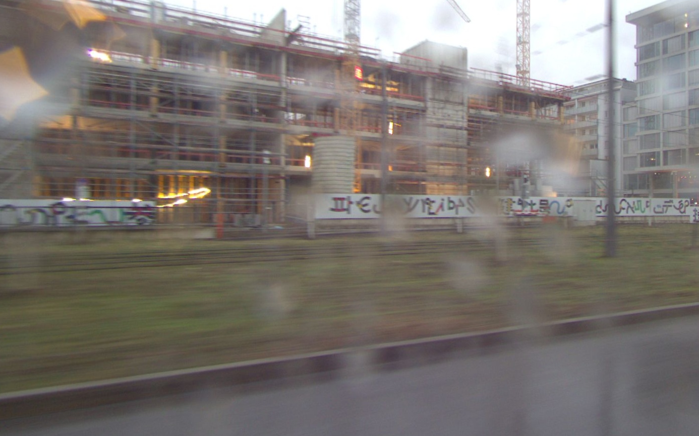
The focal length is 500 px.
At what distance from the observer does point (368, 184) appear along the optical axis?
56857 millimetres

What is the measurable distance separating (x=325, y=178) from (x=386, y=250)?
84.7 feet

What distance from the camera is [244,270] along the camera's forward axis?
12.8 metres

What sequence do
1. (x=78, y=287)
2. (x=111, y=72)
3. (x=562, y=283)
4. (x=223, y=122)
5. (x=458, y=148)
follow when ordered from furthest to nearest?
(x=458, y=148)
(x=223, y=122)
(x=111, y=72)
(x=78, y=287)
(x=562, y=283)

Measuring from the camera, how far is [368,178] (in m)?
56.5

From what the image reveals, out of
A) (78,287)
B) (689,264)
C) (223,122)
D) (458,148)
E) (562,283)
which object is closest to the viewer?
(562,283)

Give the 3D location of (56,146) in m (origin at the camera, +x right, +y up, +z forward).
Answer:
(-21.88, 5.24, 39.99)

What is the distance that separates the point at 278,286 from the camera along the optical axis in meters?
9.07

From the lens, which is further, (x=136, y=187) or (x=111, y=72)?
(x=136, y=187)

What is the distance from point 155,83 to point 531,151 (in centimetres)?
4169

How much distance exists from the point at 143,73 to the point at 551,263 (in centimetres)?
3921

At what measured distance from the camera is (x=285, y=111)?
53.0 meters

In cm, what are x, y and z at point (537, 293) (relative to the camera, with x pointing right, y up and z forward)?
(297, -115, 761)

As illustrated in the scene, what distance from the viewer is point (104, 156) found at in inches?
1620

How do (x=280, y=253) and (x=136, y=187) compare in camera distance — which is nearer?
(x=280, y=253)

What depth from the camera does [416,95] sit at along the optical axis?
53453mm

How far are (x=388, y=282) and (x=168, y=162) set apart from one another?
37540 millimetres

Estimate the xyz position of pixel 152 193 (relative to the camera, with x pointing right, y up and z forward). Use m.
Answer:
(-15.92, 2.00, 42.68)

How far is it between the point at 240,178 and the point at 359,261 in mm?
38006

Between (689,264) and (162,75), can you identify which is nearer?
(689,264)

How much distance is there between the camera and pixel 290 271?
12.2m

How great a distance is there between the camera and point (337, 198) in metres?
42.2

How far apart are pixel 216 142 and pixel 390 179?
862 inches
